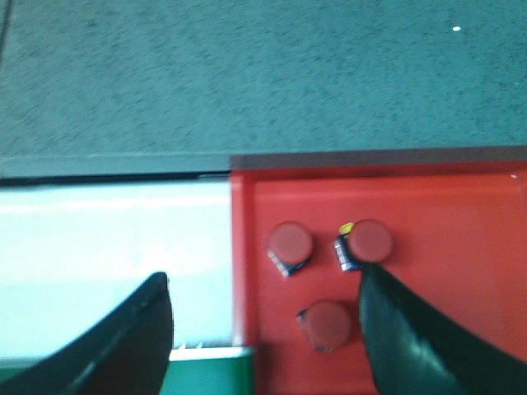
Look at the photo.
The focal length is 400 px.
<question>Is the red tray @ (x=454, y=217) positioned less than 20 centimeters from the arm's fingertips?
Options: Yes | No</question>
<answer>No</answer>
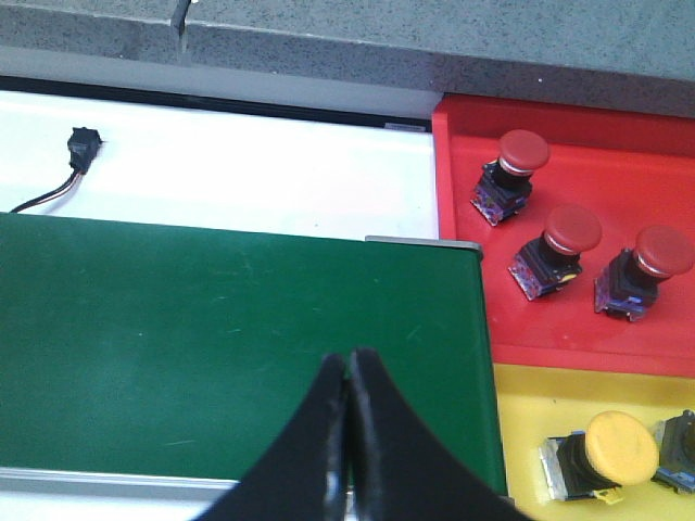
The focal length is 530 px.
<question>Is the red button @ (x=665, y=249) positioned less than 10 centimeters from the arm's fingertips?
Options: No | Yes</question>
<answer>No</answer>
